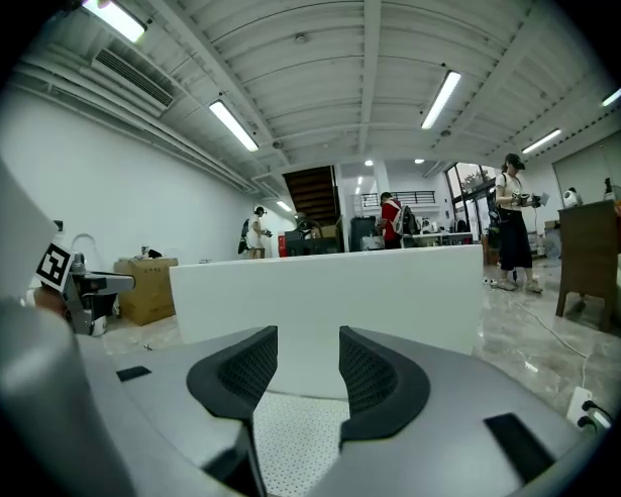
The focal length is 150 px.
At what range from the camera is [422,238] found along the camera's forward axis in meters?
2.535

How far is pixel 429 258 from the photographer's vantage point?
1.338 ft

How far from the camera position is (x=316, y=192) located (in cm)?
420.5

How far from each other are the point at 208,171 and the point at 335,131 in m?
2.657

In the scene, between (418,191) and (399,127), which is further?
(418,191)

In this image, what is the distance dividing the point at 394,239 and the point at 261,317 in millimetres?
2157

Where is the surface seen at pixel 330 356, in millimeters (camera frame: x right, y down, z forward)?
(69, 370, 458)

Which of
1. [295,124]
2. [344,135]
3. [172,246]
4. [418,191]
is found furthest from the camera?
[418,191]

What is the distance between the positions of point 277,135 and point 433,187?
495.2 centimetres

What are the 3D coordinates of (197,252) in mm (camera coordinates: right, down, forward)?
(-2145, 58, 2527)

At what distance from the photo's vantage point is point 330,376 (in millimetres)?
456

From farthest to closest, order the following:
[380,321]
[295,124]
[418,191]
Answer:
[418,191] > [295,124] > [380,321]

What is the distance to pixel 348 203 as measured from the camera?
369.6cm

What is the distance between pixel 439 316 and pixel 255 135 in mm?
3397

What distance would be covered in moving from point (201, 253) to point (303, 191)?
2.995m

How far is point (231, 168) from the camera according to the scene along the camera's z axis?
316.8cm

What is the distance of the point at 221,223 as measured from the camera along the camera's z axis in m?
3.217

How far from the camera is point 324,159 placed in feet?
10.387

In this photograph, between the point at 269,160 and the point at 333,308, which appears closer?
the point at 333,308

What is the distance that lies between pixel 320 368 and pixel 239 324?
1.133ft

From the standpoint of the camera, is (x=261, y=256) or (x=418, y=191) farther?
(x=418, y=191)

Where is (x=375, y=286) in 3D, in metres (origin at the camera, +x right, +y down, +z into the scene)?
(0.197, 0.115, 0.438)

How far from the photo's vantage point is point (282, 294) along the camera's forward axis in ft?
1.625
